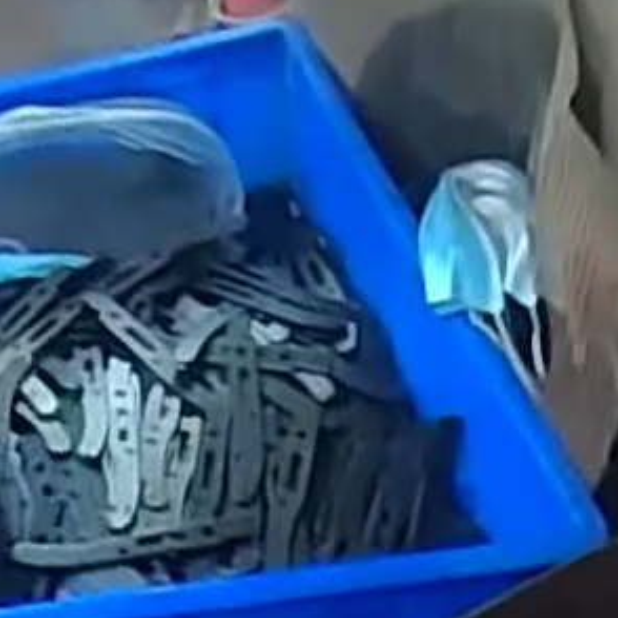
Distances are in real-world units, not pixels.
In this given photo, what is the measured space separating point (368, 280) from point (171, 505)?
18.0 cm

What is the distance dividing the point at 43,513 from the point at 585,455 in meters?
0.270

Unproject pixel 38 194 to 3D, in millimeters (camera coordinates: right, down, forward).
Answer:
(-163, -70, 799)

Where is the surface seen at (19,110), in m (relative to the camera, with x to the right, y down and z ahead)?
(-0.172, -0.119, 0.789)

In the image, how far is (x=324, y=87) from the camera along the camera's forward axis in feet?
2.591

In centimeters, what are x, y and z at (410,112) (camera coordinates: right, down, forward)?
(5.8, -11.3, 78.4)

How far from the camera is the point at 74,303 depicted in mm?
783

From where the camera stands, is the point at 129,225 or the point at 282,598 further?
the point at 129,225

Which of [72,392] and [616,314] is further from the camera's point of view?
[72,392]

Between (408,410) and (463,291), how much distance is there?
0.258ft

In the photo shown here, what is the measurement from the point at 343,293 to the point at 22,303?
0.190 metres

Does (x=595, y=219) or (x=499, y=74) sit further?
(x=499, y=74)

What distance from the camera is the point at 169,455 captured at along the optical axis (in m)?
0.714

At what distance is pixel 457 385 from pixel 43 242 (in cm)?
26.7

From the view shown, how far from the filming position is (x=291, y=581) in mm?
565

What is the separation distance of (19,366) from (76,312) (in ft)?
0.168

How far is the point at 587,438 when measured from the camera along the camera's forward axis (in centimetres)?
60.4

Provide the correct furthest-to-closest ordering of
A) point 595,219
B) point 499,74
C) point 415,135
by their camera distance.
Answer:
point 415,135 → point 499,74 → point 595,219

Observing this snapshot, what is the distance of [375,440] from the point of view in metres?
0.728

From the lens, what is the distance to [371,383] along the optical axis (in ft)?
2.432

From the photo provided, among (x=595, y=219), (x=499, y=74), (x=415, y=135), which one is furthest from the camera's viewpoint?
(x=415, y=135)

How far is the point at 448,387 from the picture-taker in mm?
715

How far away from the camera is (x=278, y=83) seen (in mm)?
793
